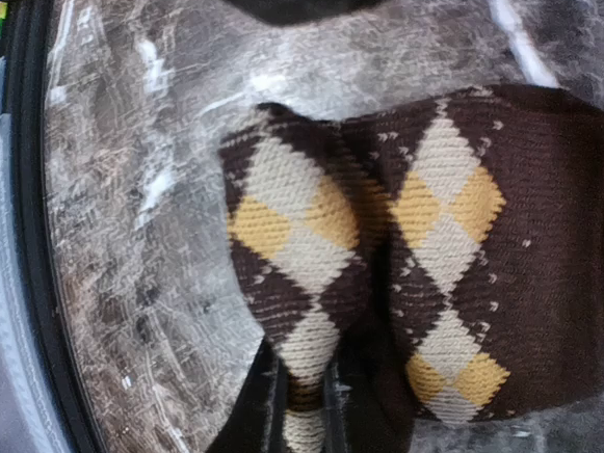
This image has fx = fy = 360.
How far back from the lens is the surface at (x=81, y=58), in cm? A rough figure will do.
14cm
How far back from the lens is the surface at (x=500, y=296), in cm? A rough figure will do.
7cm
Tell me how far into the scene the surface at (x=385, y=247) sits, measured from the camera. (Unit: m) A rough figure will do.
0.08m
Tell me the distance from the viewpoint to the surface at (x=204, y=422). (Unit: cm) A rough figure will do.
12cm
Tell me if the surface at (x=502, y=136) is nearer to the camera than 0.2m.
yes
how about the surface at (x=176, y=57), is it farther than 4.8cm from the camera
yes
